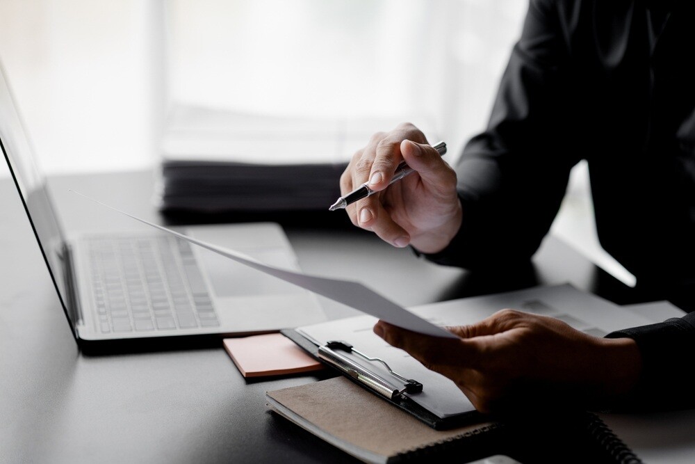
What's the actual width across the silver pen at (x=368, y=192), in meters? Around 0.013m
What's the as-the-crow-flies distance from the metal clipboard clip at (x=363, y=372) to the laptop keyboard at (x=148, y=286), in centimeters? Around 31.2cm
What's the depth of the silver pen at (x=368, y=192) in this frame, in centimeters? Around 116.2cm
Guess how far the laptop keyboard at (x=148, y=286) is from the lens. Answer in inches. Around 48.4in
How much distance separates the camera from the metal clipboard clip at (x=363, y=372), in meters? Around 1.021m
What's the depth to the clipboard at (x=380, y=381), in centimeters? Around 100.3cm
